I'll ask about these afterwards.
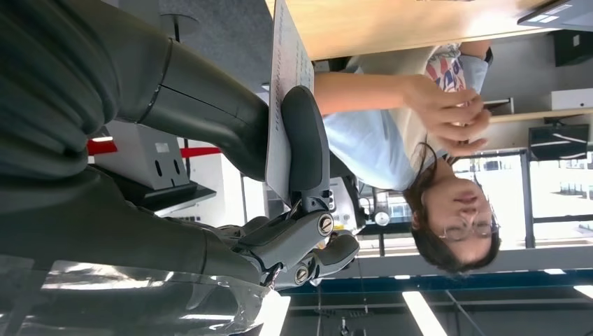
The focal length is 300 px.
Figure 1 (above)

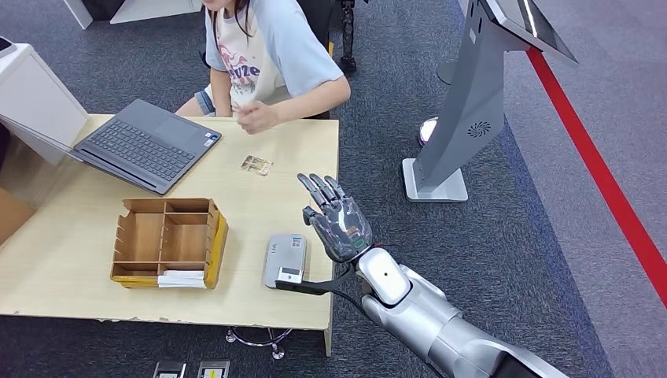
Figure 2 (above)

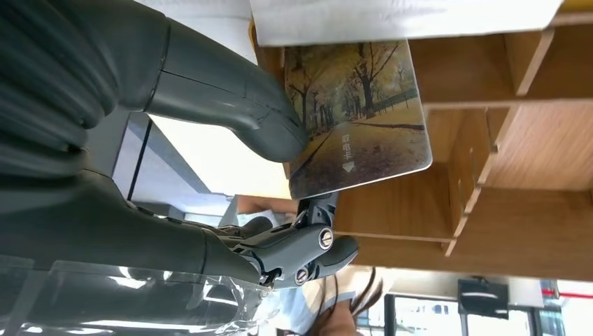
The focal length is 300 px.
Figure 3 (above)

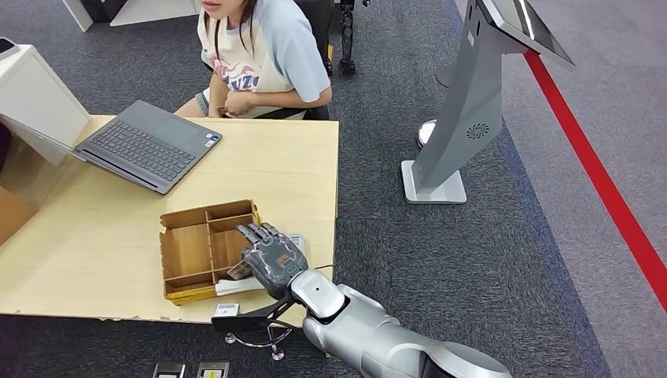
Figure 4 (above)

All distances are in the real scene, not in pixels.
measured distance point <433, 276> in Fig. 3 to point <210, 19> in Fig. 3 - 2.9 meters
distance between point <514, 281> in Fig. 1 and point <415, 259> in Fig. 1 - 1.2 meters
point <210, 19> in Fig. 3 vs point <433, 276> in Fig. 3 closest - Point <210, 19> in Fig. 3
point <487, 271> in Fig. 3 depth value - 0.2 meters
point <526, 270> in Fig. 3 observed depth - 0.2 meters
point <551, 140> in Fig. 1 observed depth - 2.3 meters
